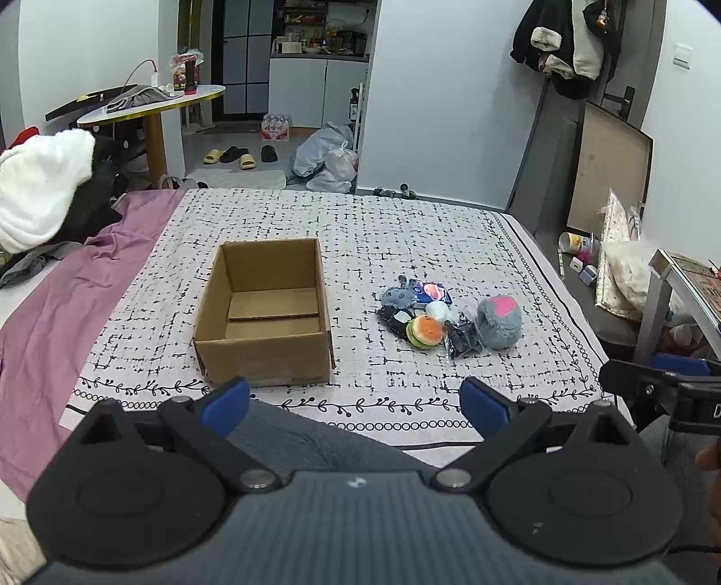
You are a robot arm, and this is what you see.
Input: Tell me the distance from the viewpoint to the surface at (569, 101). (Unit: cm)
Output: About 112.2 centimetres.
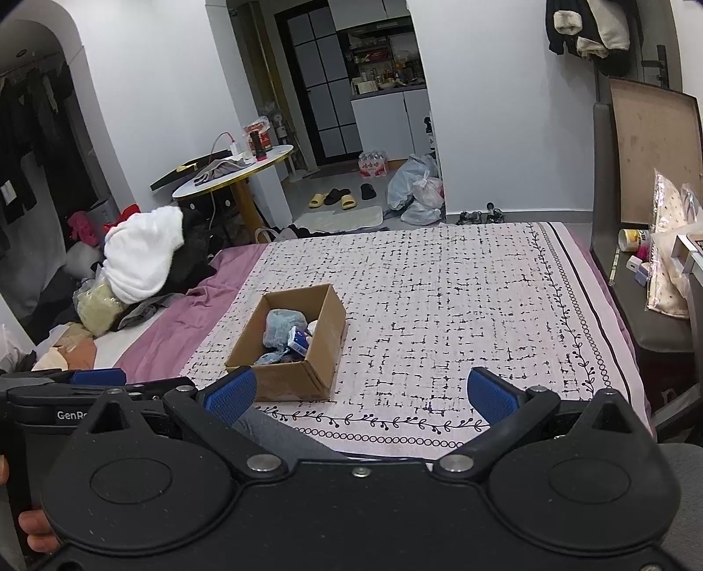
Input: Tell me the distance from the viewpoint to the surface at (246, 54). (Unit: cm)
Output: About 262.9 centimetres.
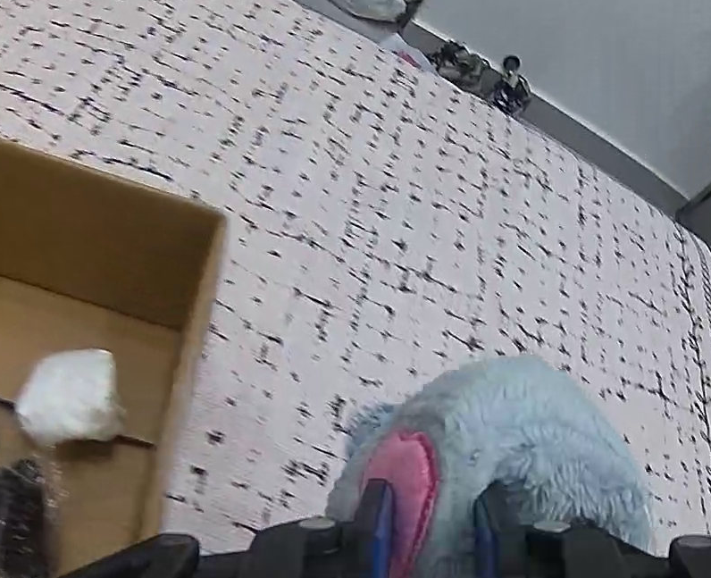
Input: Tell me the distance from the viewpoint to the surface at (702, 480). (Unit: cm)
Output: About 47.6 centimetres.
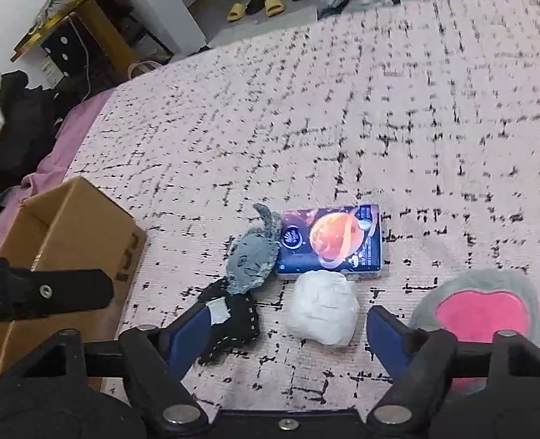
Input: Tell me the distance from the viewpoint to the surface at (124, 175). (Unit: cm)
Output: About 47.0 centimetres.
